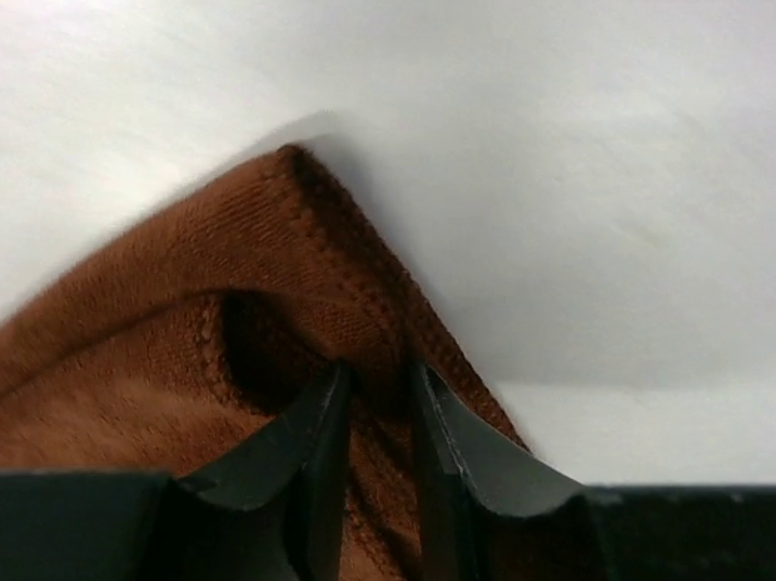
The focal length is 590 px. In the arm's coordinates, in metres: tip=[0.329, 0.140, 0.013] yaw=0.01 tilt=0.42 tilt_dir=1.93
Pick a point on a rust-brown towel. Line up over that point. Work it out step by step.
Rust-brown towel: pixel (189, 329)
Going straight down, the gripper lands at: (378, 375)
Error right in the picture: about -0.045 m
Error up in the picture: about 0.014 m
Picture right, in the arm's axes = (cos(yaw), sin(yaw)) = (cos(0.01), sin(0.01)) = (1.000, 0.010)
Picture up, in the arm's axes = (-sin(yaw), cos(yaw)) = (-0.010, 1.000)
Move = error right * picture right + error up * picture up = -0.045 * (1.000, 0.010) + 0.014 * (-0.010, 1.000) = (-0.045, 0.014) m
Goal = tip + move = (0.329, 0.140) + (-0.045, 0.014) = (0.284, 0.154) m
Distance to move = sqrt((-0.045)^2 + 0.014^2) = 0.047 m
Lined up before moving (within 0.02 m)? 0.047 >= 0.02, so no
